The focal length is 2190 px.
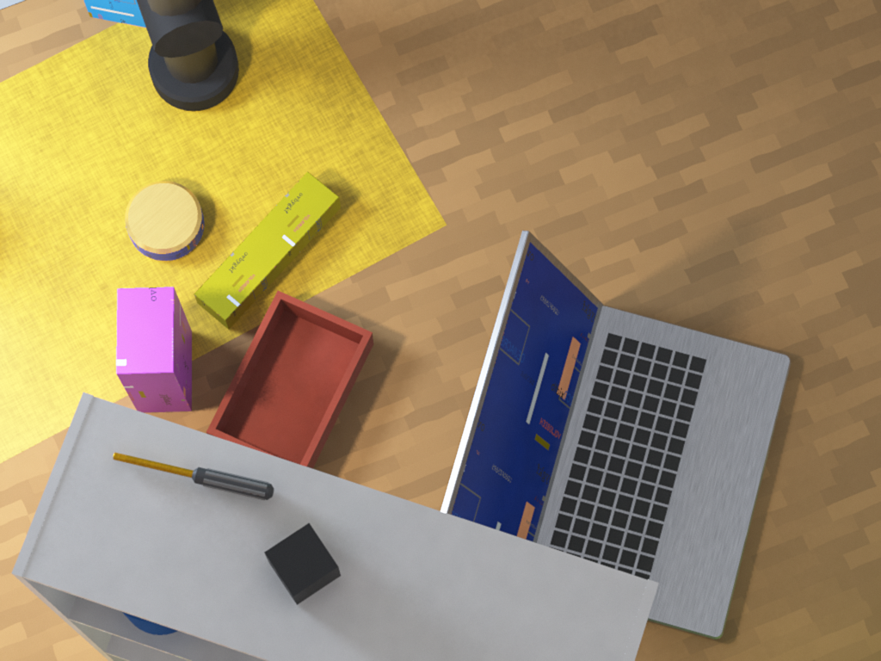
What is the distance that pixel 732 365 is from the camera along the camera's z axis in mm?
2393

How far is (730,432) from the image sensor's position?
2.37 m

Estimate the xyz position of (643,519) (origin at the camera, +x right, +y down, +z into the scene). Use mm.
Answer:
(218, 202, 2345)

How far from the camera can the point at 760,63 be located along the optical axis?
2.50 m

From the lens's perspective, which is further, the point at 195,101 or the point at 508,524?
the point at 195,101

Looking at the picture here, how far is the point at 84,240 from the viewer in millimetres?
2448

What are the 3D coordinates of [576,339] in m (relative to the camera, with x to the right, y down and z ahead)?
(0.146, 0.010, 2.366)

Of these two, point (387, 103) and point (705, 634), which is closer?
point (705, 634)

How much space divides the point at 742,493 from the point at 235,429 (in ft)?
1.81

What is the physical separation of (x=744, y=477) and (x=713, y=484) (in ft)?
0.11

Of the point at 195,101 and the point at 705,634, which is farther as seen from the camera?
the point at 195,101

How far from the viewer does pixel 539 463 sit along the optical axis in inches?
91.54

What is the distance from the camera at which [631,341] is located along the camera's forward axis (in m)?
2.40

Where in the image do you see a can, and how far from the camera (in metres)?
(164, 220), 2.417 metres

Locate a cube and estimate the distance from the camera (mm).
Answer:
(303,564), 1651 mm

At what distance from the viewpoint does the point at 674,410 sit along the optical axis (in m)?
2.38

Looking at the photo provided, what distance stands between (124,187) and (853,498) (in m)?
0.88

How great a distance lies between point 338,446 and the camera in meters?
2.38

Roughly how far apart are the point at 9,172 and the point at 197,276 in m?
0.25
